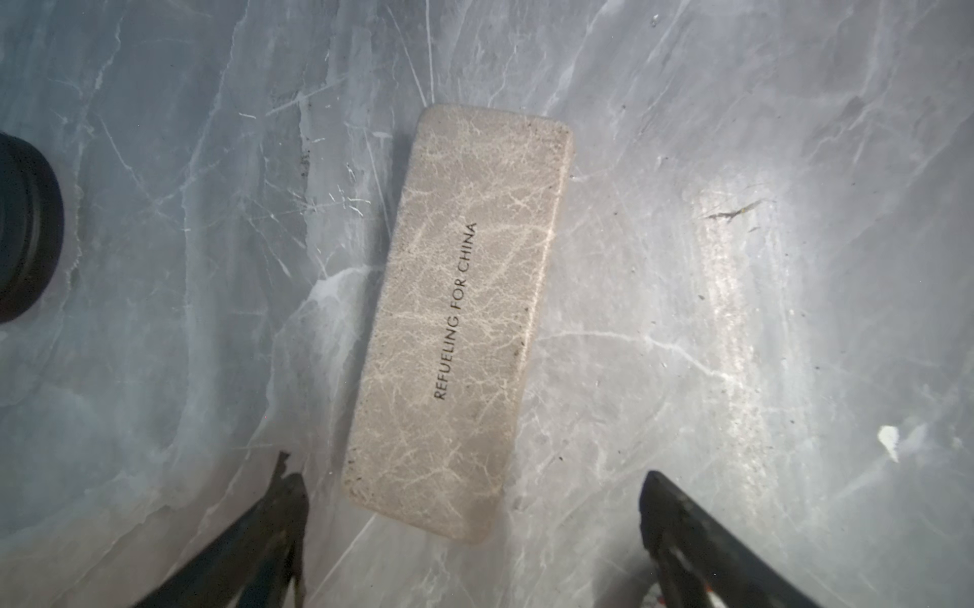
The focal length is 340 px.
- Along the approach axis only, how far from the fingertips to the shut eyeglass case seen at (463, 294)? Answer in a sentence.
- Projected onto the approach axis, the distance from the fingertips to the shut eyeglass case seen at (463, 294) comes to 60 mm.
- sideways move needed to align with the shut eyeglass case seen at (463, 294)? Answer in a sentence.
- The TCP must translate sideways to align with the shut eyeglass case seen at (463, 294), by 6 mm left.
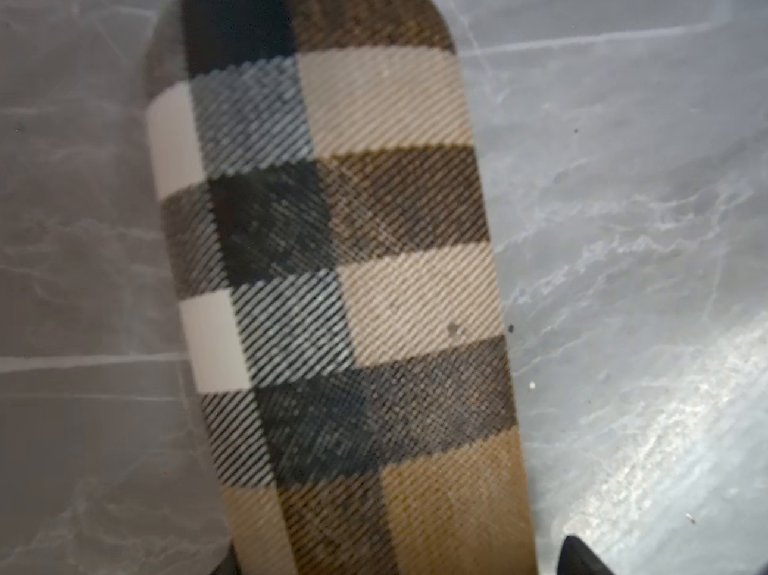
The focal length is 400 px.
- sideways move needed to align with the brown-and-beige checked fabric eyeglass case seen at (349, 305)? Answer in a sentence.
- The TCP must translate sideways to align with the brown-and-beige checked fabric eyeglass case seen at (349, 305), by 11 mm left.
